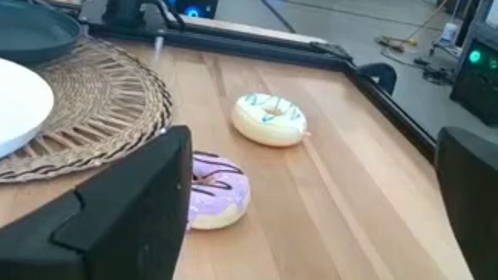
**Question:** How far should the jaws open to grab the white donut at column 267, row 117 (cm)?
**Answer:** It measures about 8.2 centimeters.

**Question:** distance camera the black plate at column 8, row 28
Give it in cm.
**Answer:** Depth: 63.4 centimeters.

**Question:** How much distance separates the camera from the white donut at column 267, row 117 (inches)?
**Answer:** I'd estimate 21.2 inches.

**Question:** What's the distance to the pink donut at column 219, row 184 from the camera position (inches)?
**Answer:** I'd say 15.4 inches.

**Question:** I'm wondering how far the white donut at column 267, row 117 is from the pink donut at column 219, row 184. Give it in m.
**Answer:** I get 0.158 meters.

